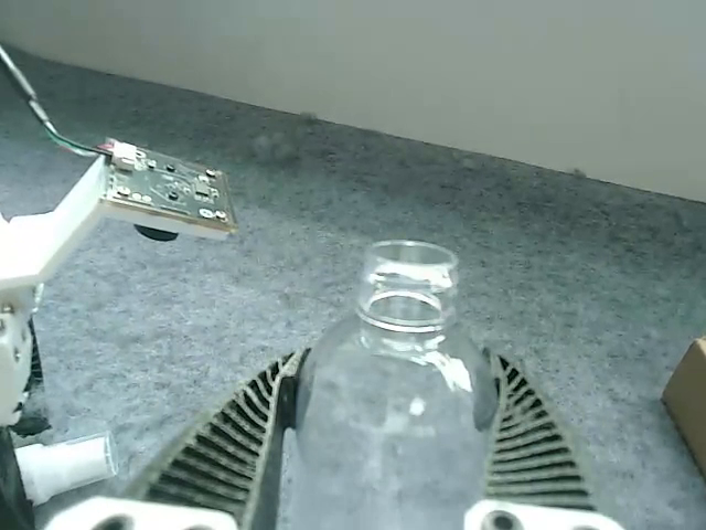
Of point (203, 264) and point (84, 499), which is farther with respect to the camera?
point (203, 264)

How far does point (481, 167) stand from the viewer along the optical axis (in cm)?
41.9

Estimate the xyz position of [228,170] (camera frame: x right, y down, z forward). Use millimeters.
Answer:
(-111, -77, 402)

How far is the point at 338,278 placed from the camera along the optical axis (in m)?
0.304

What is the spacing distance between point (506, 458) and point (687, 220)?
0.357 meters

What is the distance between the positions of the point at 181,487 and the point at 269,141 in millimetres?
395

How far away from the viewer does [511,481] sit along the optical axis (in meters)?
0.085

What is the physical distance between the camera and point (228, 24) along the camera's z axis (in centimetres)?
47.4

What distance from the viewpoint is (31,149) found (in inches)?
16.42

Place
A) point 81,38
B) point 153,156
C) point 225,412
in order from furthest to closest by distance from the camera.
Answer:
point 81,38 > point 153,156 > point 225,412

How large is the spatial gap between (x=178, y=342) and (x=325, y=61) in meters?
0.305

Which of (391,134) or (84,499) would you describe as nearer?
(84,499)

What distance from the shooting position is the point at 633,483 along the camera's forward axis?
21.0 centimetres

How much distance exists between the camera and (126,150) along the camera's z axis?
0.503 ft

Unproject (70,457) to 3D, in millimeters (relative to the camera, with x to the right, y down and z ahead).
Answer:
(-114, 74, 193)

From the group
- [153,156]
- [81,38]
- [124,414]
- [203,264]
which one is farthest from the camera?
[81,38]

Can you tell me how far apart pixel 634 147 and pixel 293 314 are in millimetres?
301

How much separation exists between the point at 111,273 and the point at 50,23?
44.0 cm

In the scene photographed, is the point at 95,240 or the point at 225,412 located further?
the point at 95,240

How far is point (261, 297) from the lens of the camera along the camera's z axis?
11.34 inches

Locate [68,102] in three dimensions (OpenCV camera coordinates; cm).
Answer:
(-29.7, -16.4, 49.8)

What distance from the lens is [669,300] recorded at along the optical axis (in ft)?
0.986

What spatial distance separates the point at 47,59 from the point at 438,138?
0.488 m
